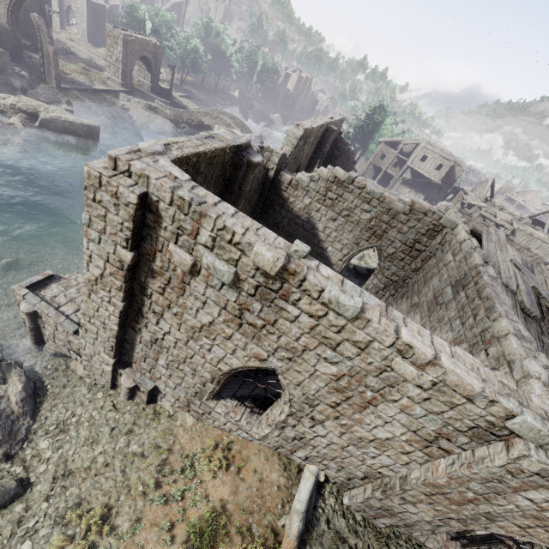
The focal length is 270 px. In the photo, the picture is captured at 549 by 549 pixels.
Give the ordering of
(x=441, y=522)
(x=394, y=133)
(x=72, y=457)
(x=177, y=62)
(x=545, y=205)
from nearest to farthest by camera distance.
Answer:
(x=441, y=522) → (x=72, y=457) → (x=394, y=133) → (x=177, y=62) → (x=545, y=205)

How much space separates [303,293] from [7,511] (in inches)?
375

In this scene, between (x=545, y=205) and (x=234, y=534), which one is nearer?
(x=234, y=534)

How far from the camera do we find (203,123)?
38969 mm

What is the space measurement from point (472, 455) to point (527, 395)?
1.62 m

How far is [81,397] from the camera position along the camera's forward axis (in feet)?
32.3

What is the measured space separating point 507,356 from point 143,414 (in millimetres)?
10885

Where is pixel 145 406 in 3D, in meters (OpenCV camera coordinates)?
(-4.61, 4.71, 9.81)

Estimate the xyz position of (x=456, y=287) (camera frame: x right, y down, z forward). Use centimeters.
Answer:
(655, 48, 986)

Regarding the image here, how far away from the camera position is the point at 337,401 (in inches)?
252

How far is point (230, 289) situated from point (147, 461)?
6.31 meters

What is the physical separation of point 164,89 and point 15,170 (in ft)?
110

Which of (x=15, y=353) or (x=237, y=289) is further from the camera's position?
(x=15, y=353)

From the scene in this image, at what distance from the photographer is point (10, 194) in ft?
62.3

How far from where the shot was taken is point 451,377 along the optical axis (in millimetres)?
4891

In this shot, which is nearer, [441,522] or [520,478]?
[520,478]

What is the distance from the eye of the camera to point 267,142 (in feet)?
195

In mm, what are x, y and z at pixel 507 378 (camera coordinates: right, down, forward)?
(4428, 1981, 5219)

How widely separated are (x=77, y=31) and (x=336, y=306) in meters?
68.1

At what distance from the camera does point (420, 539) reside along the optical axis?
8.23m

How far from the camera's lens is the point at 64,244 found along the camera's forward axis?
56.4 ft

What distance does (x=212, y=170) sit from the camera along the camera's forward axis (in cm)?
828

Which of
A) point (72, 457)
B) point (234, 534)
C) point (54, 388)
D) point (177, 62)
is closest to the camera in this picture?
point (234, 534)
